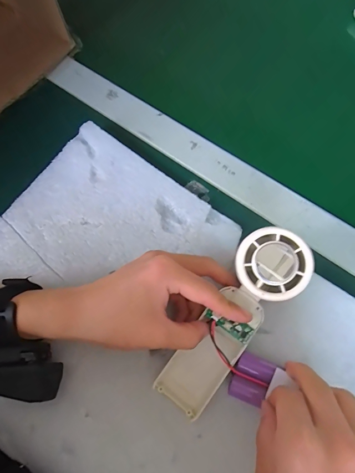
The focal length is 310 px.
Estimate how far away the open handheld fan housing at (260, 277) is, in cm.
25.0
